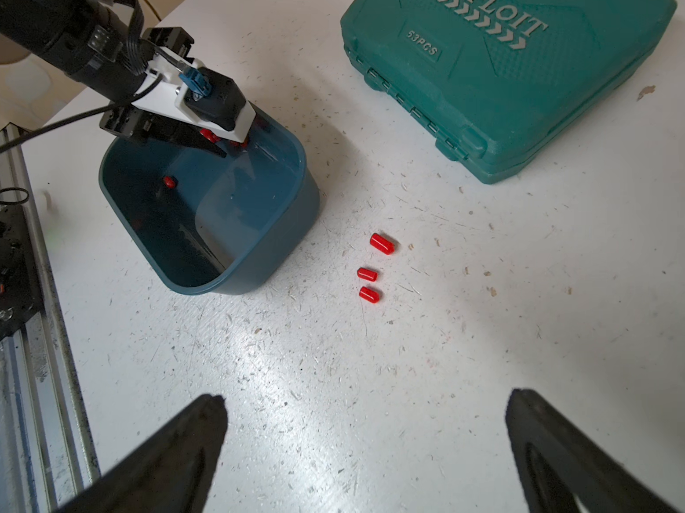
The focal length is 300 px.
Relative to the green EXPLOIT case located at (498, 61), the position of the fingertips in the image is lower.
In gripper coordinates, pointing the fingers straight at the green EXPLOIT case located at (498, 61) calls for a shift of 11.5 cm to the right and 10.5 cm up.
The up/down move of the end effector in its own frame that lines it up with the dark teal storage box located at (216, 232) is 5.0 cm down.
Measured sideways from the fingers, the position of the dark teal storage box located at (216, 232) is 16.4 cm to the left.
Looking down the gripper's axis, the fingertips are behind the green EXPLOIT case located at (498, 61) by 22.6 cm.
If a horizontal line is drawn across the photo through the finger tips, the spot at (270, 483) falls below it.
